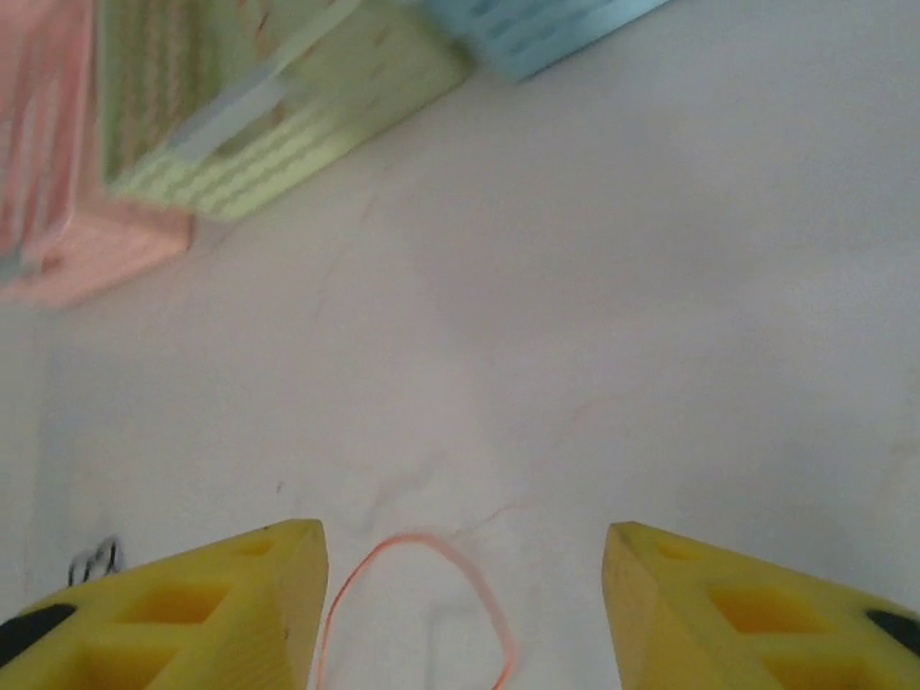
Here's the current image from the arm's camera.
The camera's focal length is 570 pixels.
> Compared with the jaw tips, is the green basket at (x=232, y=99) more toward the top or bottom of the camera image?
top
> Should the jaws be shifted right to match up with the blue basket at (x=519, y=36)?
yep
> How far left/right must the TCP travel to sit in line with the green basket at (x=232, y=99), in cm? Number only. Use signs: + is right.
-10.6
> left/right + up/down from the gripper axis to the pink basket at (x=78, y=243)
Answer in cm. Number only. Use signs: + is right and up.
-24.7, -3.1
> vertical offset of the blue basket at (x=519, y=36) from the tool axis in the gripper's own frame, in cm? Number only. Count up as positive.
8.2
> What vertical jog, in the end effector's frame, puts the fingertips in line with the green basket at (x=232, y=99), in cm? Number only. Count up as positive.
5.7
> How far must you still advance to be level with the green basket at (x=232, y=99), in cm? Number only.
20.7
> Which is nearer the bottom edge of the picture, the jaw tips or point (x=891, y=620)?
point (x=891, y=620)
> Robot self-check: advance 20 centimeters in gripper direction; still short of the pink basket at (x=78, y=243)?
yep
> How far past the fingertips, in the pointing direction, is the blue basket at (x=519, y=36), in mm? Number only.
203
